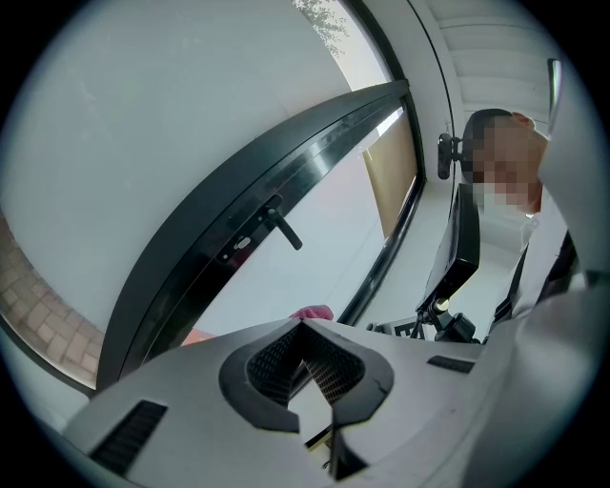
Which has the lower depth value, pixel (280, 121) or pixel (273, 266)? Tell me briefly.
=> Going with pixel (280, 121).
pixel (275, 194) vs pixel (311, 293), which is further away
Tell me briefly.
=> That would be pixel (311, 293).
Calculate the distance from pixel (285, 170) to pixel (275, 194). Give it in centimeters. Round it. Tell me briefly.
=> About 6 cm.
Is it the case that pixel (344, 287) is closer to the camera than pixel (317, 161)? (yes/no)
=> No
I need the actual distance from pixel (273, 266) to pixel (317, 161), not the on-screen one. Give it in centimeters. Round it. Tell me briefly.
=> It comes to 32 cm.
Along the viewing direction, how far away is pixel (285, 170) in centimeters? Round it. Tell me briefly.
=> Its depth is about 29 cm.
